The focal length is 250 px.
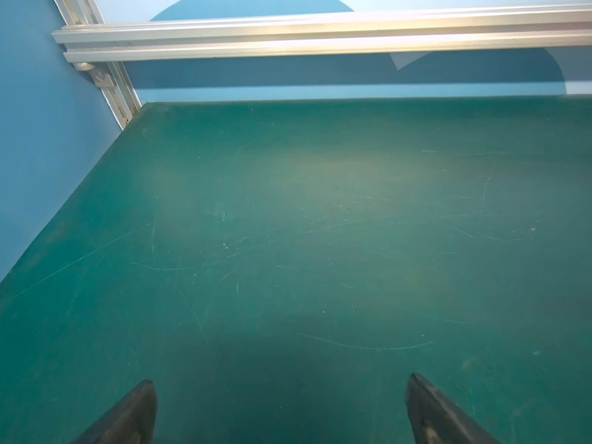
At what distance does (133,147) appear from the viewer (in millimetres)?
291

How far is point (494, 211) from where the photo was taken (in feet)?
0.747

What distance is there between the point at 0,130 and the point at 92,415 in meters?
0.288

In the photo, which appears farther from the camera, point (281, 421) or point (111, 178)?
point (111, 178)

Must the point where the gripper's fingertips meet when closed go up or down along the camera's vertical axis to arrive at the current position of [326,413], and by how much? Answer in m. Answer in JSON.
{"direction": "down", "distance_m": 0.037}

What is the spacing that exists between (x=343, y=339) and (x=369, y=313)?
0.084ft

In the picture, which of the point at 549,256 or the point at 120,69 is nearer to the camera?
the point at 549,256

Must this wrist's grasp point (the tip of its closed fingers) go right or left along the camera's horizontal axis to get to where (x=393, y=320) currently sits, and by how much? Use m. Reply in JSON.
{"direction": "right", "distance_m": 0.071}

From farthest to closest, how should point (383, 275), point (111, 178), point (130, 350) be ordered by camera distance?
point (111, 178) → point (383, 275) → point (130, 350)

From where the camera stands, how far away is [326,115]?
13.04 inches

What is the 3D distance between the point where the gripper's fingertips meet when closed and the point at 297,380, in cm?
5.6

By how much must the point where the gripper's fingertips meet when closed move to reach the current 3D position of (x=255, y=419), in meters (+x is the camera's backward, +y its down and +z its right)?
(-0.036, 0.040, -0.014)

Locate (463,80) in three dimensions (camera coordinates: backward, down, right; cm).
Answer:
(-35.9, -16.8, 21.4)

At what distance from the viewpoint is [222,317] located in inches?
6.31

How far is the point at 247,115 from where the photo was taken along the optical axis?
0.335 meters

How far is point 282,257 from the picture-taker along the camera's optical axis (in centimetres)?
19.3

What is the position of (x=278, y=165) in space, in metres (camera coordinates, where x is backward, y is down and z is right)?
(-0.267, -0.053, -0.020)

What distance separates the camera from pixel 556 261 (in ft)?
0.645

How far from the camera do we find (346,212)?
0.224 meters

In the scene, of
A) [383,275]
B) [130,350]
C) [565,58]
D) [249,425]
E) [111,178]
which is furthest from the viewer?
[565,58]

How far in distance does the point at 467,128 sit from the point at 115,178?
39.2cm

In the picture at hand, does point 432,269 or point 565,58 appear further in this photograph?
point 565,58

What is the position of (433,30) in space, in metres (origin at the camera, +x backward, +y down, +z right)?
(-0.308, -0.194, 0.149)

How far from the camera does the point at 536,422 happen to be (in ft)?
0.429

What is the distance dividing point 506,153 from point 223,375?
328 millimetres

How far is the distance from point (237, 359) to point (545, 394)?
17.3cm

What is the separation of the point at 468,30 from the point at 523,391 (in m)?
0.332
